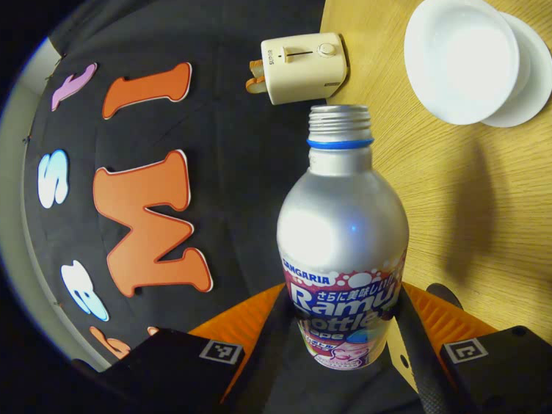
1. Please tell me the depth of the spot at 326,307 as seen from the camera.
Around 3.8 inches.
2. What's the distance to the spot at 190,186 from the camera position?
Its depth is about 20.1 inches.
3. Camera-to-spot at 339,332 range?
The spot at 339,332 sits about 4.0 inches away.
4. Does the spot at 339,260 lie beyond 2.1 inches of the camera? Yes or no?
yes
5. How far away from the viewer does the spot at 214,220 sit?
About 20.0 inches from the camera.
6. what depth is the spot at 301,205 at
The camera is 3.7 inches from the spot at 301,205.
